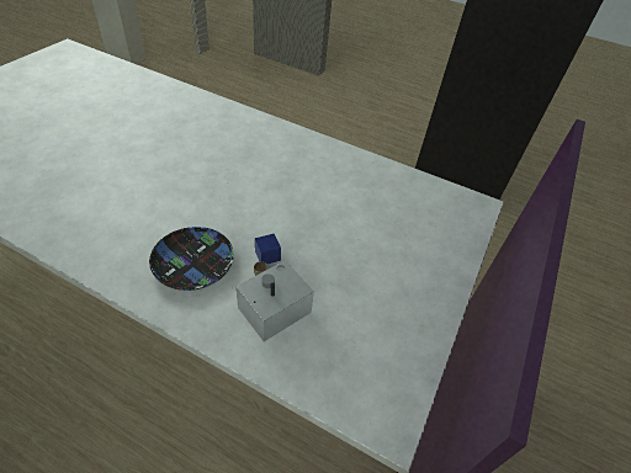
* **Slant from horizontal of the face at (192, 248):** 0°
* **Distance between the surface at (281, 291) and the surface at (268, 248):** 14 cm
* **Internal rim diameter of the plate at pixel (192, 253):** 18 cm
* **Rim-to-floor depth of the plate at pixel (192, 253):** 2 cm
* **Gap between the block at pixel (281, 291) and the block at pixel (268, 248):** 6 cm
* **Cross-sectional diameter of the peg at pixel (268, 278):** 3 cm
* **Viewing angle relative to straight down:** 43°
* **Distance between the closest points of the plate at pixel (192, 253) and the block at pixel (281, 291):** 7 cm
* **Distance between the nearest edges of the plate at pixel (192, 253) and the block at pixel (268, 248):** 5 cm
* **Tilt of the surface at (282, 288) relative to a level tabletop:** 0°
